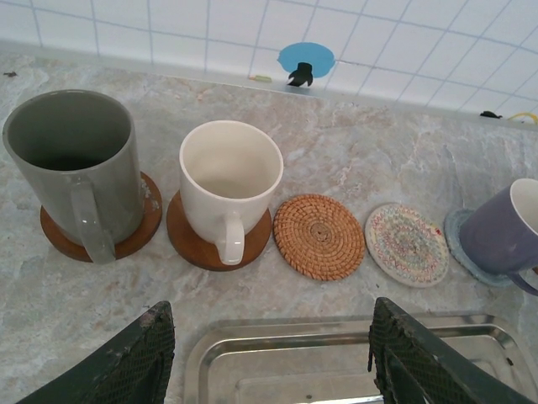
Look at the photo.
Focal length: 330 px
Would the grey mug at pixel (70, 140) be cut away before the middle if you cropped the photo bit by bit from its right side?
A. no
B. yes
A

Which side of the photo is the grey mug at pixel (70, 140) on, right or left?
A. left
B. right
A

